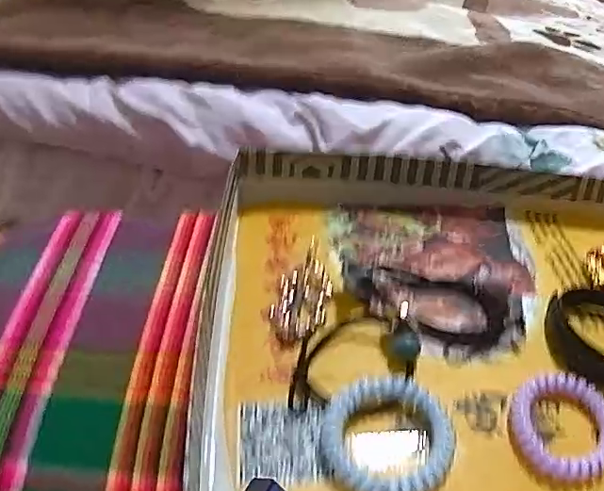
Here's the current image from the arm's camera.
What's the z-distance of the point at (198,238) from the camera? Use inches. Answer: around 12.9 inches
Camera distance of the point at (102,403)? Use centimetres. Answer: around 23.4 centimetres
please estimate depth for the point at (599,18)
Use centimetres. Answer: around 125.4 centimetres
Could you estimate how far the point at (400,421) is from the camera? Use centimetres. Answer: around 22.6 centimetres
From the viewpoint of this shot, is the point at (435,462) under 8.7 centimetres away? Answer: no
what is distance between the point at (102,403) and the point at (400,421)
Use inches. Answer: around 5.1 inches
